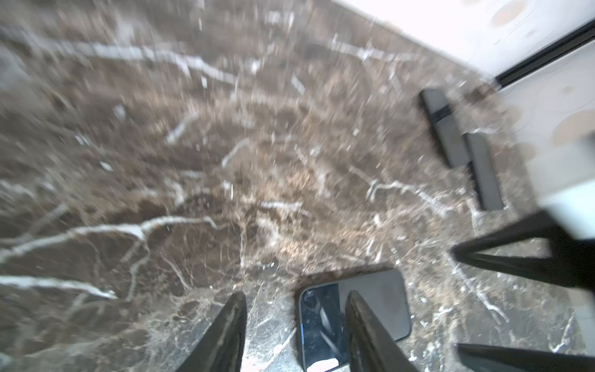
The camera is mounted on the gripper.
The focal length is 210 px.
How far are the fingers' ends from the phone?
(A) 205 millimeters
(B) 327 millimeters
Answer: (A) 205 millimeters
